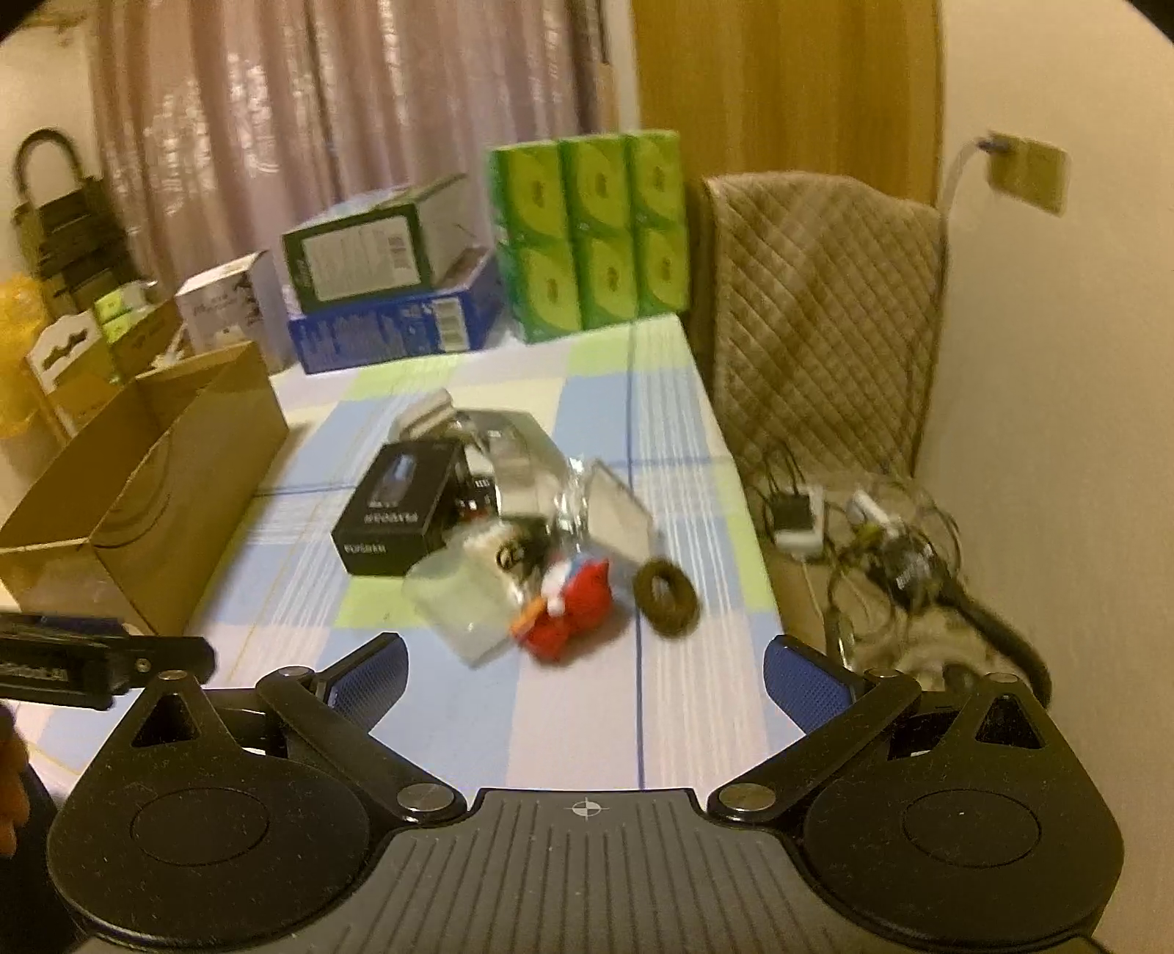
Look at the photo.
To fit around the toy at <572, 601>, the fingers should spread 4 cm.
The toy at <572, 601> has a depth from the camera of 32 cm.
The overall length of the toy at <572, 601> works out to 7 cm.
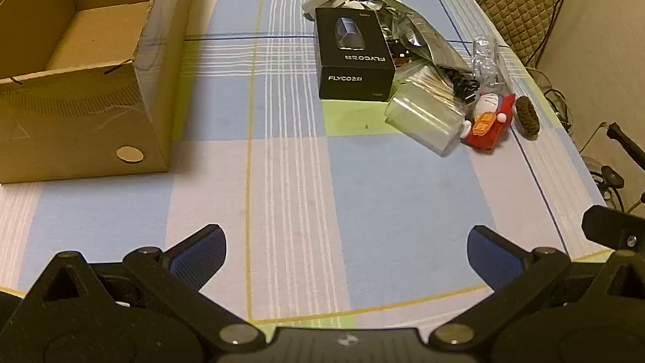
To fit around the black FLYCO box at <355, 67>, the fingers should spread 8 cm.
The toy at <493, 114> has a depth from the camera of 36 cm.
